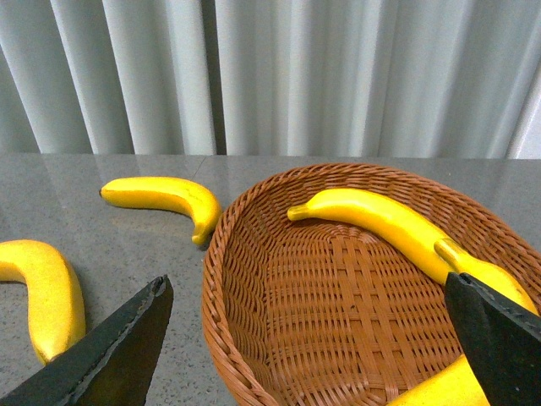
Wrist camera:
Input: Of pixel (x=86, y=220) and pixel (x=439, y=320), which lies nearer to the camera?
Output: pixel (x=439, y=320)
Input: Of pixel (x=112, y=46) and pixel (x=6, y=194), which lies nearer to the camera?
Output: pixel (x=6, y=194)
Input: Of pixel (x=190, y=154) and pixel (x=204, y=64), which lies nearer to the camera?
Output: pixel (x=204, y=64)
Input: Compute the depth of pixel (x=7, y=274) in camera coordinates. Answer in cm. Round it. Leave out the unit.
Output: 32
Input: Determine the distance from pixel (x=190, y=154) to pixel (x=7, y=274). Answer in cm. Round it. Leave out the unit.
Output: 38
Input: For the log: distance between pixel (x=112, y=46) and pixel (x=439, y=320) (cm)? Round it. Leave out the unit.
Output: 63
